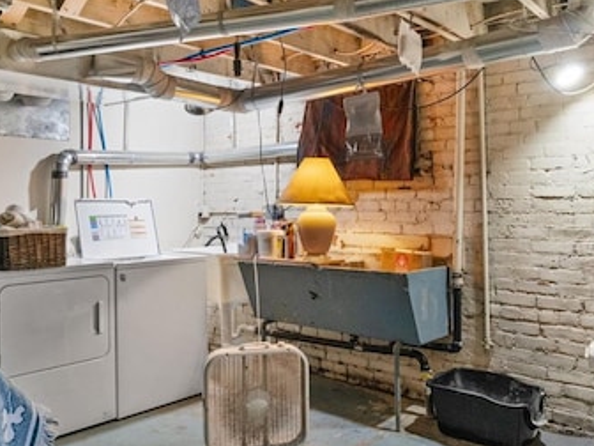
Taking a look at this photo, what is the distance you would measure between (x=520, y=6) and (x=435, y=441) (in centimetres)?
259

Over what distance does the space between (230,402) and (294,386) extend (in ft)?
1.21

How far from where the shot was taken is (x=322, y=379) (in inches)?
182

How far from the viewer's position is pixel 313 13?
238 cm

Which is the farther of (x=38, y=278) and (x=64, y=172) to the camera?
(x=64, y=172)

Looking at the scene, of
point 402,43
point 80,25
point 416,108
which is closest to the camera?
point 402,43

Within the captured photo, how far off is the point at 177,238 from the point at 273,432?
255cm

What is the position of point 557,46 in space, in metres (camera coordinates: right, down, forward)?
(1.23, -0.83, 2.78)

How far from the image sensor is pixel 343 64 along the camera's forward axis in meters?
4.02

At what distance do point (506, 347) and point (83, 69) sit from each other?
309cm

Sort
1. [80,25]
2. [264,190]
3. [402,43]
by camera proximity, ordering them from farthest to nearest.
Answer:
[264,190] → [80,25] → [402,43]

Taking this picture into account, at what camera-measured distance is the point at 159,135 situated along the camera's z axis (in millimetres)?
5189

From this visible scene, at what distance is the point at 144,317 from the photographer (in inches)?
159

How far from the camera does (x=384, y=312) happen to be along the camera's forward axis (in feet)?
11.6

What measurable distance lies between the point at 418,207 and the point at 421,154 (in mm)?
369

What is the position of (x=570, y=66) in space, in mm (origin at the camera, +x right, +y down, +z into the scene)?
(1551, -895, 3360)

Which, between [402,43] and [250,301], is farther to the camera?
[250,301]

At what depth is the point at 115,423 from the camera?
149 inches

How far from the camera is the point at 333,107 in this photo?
4275 millimetres

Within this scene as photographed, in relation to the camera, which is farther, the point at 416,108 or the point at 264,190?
the point at 264,190

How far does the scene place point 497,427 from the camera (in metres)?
3.32

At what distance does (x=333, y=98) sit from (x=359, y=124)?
303 millimetres

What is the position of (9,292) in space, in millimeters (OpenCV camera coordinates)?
(-1696, 409, 3374)
